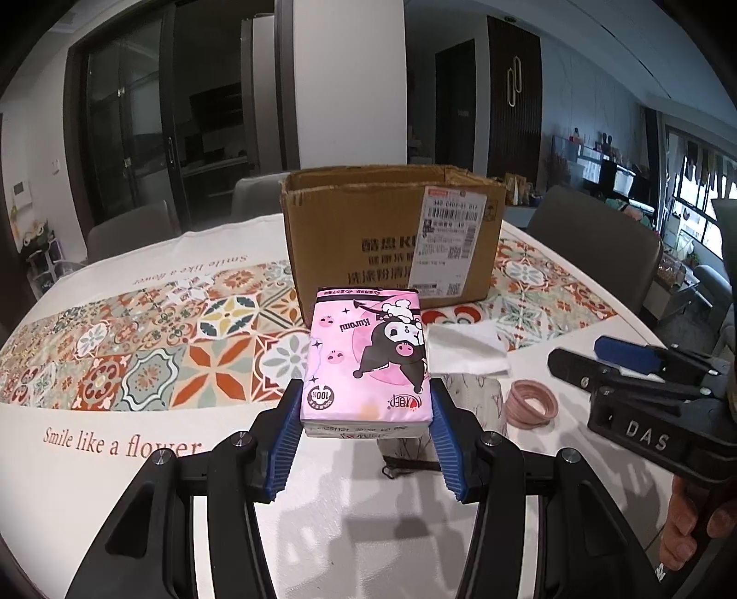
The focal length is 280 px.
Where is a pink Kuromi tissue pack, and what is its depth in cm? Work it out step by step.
Position in the image: (367, 383)
Endpoints: (307, 363), (426, 363)
Span in pixels = 426 - 307 = 119 px
True span ≈ 4.9 cm
Depth = focal length * true span / span in pixels = 280 * 4.9 / 119 = 11.5 cm
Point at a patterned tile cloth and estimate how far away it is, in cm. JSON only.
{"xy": [226, 337], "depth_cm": 30.3}
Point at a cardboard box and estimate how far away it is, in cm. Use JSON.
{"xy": [351, 221], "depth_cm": 24.7}
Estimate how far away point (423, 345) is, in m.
0.121
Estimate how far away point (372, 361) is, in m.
0.114
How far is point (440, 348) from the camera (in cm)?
26.7
